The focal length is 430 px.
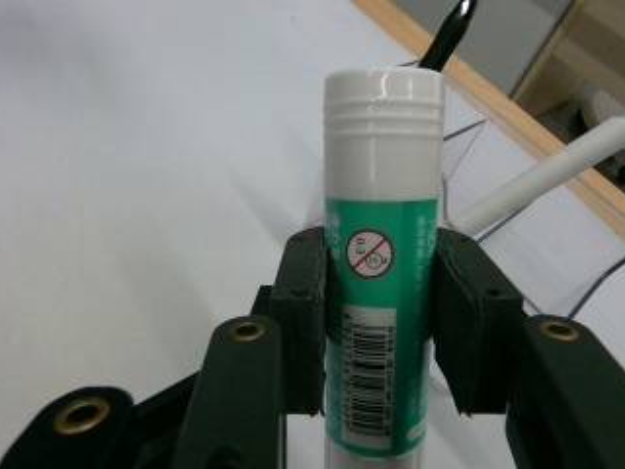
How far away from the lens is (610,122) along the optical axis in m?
0.158

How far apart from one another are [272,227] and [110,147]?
0.361 ft

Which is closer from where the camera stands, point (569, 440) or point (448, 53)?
point (569, 440)

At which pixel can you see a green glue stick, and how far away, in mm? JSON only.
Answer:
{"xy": [381, 264], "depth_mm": 83}

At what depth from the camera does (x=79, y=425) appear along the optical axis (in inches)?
2.27

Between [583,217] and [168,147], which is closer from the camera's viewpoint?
[168,147]

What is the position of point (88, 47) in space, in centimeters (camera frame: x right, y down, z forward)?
(-16.2, -13.6, 31.8)

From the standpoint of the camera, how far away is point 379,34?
431mm

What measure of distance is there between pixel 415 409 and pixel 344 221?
0.043 m

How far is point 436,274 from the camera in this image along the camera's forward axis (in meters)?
0.087

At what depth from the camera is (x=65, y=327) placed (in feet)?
0.640

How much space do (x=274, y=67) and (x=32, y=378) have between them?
10.85 inches

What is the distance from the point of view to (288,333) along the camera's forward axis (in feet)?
0.238

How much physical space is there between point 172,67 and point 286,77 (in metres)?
0.087

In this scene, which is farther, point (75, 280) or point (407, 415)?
point (75, 280)

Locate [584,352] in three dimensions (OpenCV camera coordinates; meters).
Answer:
(0.040, 0.017, 0.060)

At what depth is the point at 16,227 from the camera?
0.721 feet

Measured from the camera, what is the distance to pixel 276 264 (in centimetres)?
23.8
